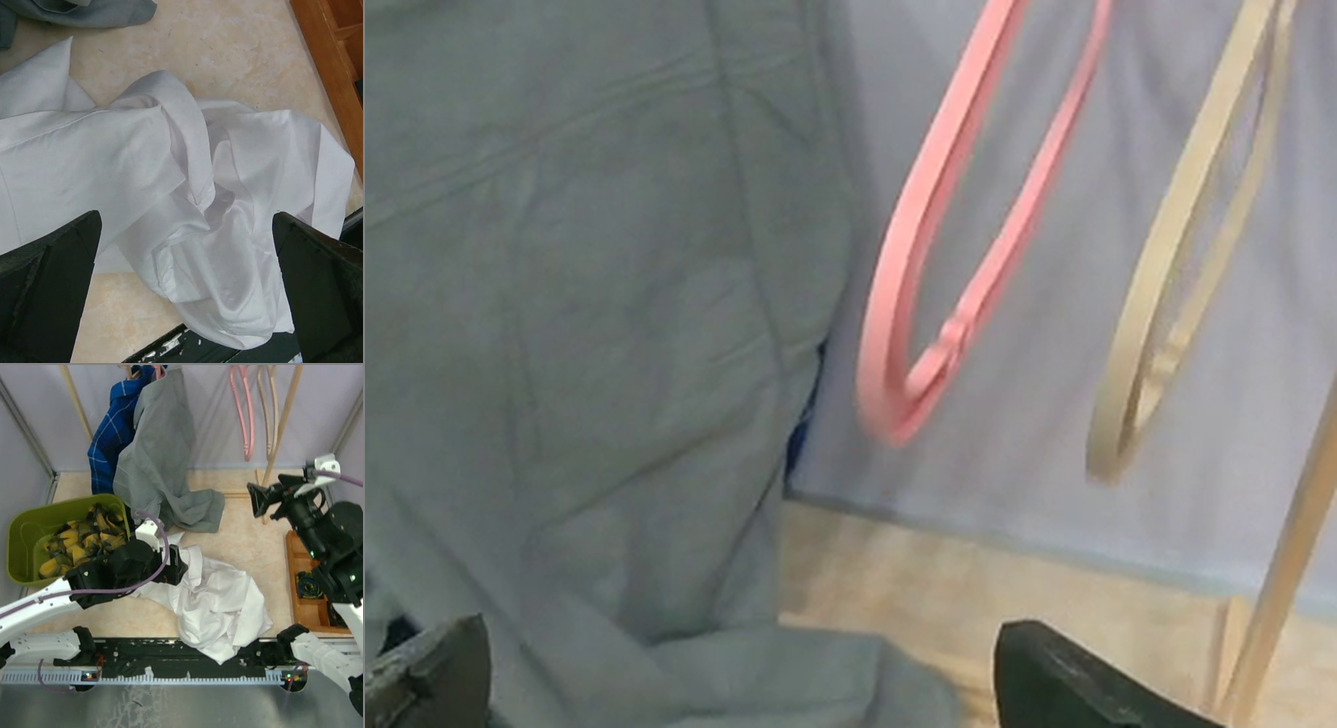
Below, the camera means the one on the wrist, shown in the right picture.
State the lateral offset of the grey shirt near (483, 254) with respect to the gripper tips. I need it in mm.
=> 121 mm to the left
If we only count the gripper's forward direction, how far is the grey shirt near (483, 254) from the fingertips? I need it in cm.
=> 29.1 cm
